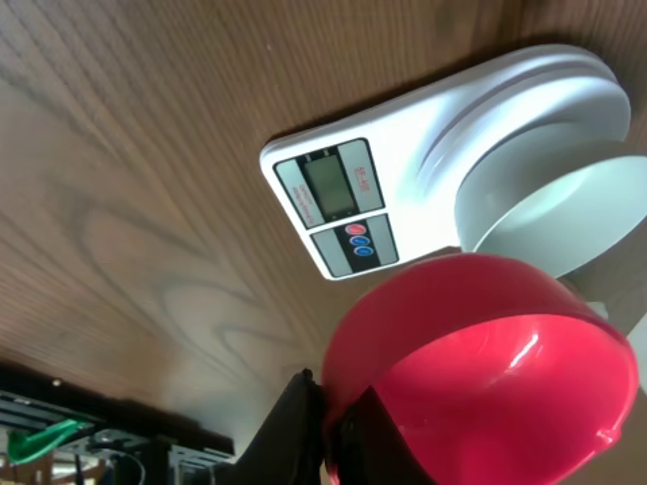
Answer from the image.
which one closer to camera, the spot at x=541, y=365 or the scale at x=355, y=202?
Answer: Pretty sure it's the spot at x=541, y=365.
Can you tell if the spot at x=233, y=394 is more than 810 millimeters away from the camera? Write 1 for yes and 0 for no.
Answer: 0
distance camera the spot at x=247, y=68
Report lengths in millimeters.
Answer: Maybe 212 millimeters.
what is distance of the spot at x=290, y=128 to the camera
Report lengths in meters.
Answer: I'd say 0.248 meters.
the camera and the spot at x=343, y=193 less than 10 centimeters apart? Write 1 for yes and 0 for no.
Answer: 0
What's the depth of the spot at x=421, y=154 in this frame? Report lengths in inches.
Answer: The spot at x=421, y=154 sits about 10.1 inches away.
